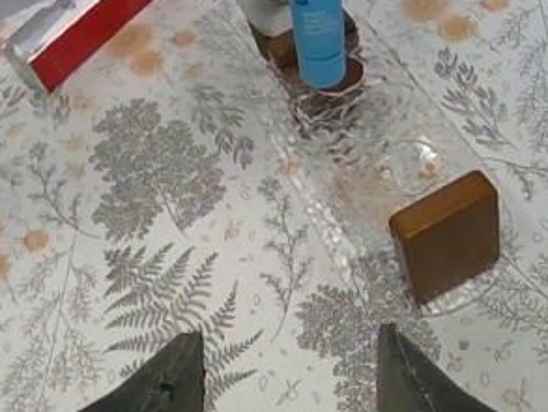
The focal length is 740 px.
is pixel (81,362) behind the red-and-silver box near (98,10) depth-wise no
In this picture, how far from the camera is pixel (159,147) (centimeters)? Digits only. 59.2
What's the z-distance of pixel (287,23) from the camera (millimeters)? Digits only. 516
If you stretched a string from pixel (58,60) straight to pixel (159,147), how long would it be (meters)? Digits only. 0.138
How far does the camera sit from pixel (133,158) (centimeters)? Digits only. 59.2
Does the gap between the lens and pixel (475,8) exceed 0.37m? yes
